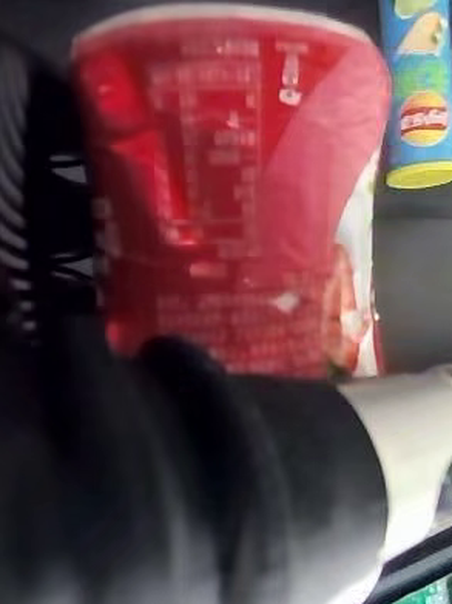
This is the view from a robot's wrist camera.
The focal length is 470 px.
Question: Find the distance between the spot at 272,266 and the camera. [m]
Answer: 0.084

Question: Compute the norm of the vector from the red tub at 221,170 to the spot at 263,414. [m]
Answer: 0.041

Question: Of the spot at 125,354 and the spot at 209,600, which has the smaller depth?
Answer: spot at 209,600

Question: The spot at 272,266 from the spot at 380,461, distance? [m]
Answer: 0.039

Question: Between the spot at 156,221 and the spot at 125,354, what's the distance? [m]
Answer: 0.024

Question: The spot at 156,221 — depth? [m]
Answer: 0.080

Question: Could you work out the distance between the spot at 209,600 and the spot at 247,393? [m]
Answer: 0.027

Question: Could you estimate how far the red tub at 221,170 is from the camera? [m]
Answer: 0.079

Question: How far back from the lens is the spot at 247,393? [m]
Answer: 0.070

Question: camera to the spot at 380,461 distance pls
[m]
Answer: 0.078

